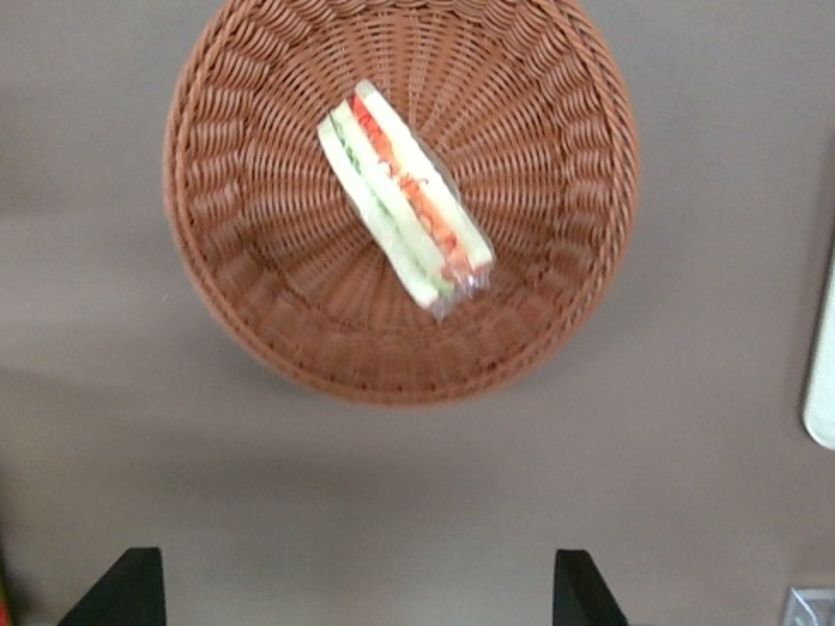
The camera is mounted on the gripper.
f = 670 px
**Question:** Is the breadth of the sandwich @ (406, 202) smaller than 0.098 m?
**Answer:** yes

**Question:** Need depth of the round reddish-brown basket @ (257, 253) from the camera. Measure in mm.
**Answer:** Its depth is about 467 mm.

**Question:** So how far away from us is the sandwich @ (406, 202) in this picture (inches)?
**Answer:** It's roughly 14.7 in from the lens.

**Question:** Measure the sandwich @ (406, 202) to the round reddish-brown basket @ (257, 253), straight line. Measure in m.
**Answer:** approx 0.142 m

